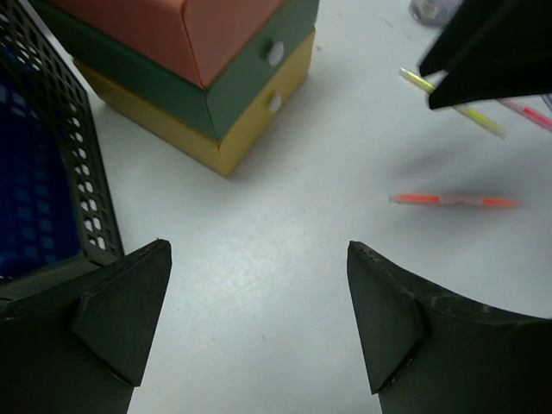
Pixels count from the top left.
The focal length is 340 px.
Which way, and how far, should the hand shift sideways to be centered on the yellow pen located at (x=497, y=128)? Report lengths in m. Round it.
Right by 0.28 metres.
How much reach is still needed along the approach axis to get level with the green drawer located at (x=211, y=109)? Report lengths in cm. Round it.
15 centimetres.
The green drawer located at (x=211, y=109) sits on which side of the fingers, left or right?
Left.
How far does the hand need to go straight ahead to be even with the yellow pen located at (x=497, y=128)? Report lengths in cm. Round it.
26 centimetres.
